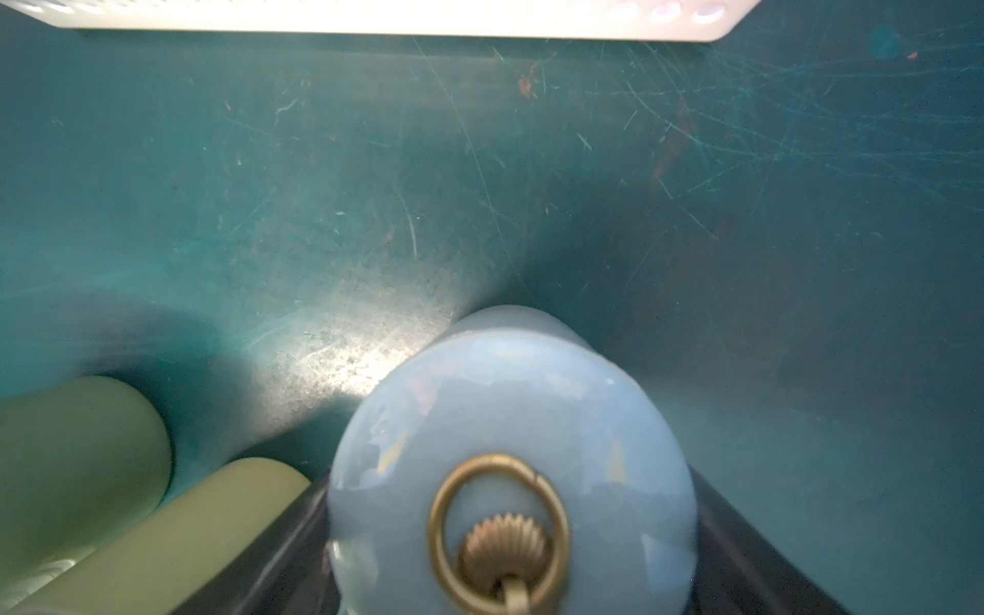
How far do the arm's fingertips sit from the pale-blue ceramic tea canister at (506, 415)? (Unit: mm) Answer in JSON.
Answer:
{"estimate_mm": 38}
